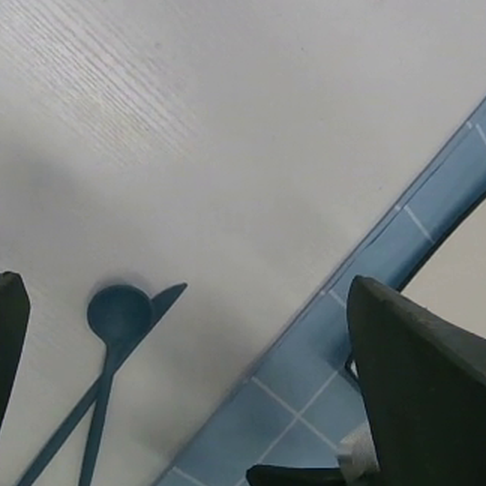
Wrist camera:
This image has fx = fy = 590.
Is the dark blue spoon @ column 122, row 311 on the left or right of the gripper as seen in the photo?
left

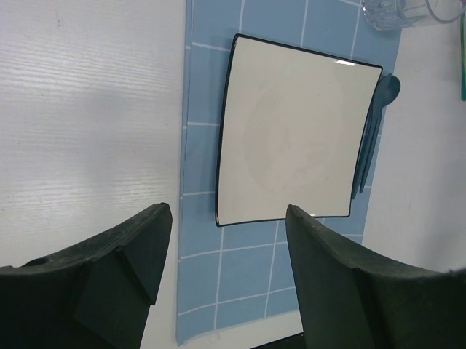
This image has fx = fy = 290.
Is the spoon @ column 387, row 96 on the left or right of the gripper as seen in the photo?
right

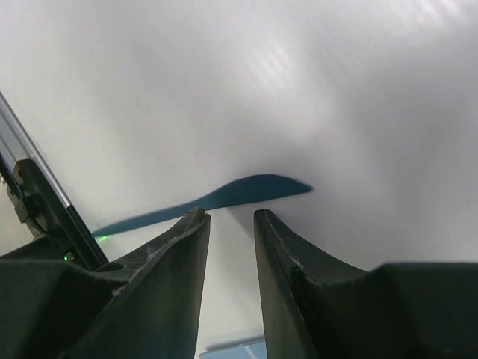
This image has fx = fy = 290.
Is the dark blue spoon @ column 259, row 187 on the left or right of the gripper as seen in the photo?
right

